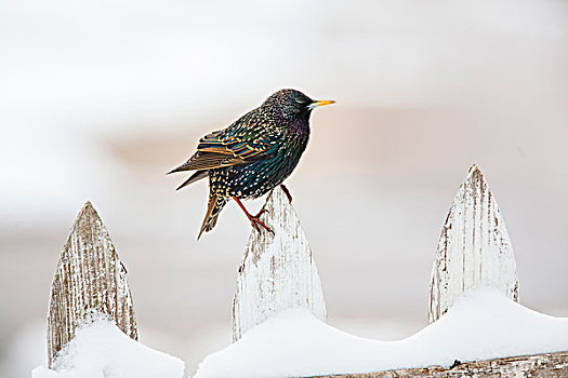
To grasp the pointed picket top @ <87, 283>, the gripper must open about 77 millimeters.
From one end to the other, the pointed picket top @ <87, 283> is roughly 162 millimeters.
